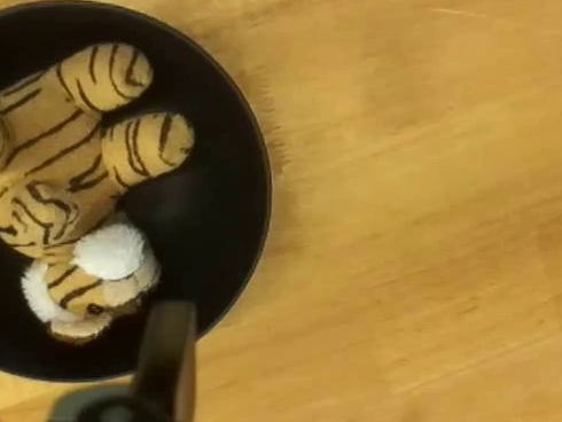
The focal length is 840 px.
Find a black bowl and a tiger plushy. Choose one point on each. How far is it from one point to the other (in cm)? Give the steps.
Black bowl: at (224, 217), depth ≈ 41.1 cm
Tiger plushy: at (46, 157), depth ≈ 37.5 cm
Gap in the image plane ≈ 8.2 cm
Depth gap = 41.1 − 37.5 = 3.6 cm
Total distance = √(gap in the image plane² + depth gap²) = √(8.2² + 3.6²) = 9.0 cm
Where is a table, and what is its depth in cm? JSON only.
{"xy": [497, 112], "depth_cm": 45.4}
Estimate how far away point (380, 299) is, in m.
0.477
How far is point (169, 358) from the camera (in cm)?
13.4
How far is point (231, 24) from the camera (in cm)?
41.7
